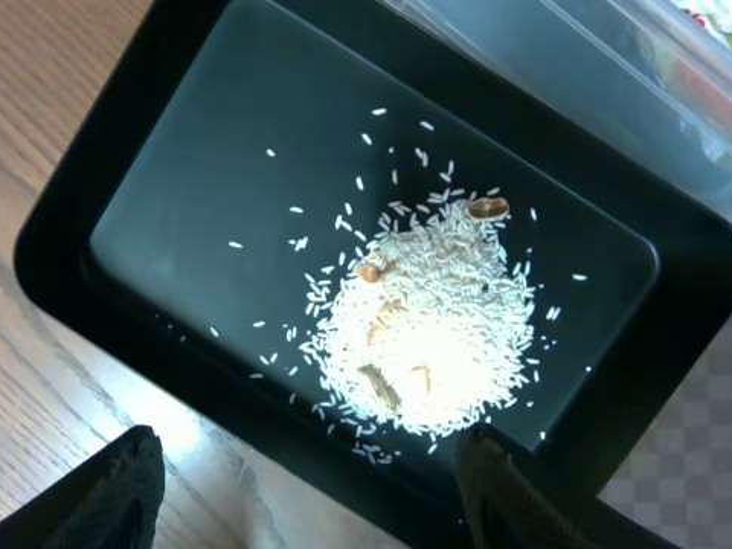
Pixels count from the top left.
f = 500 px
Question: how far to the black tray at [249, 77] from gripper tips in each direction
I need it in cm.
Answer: left by 2.7, up by 5.3 and forward by 19.0

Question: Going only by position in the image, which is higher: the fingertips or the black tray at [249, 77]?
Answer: the black tray at [249, 77]

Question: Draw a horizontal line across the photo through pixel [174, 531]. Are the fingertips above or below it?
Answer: above

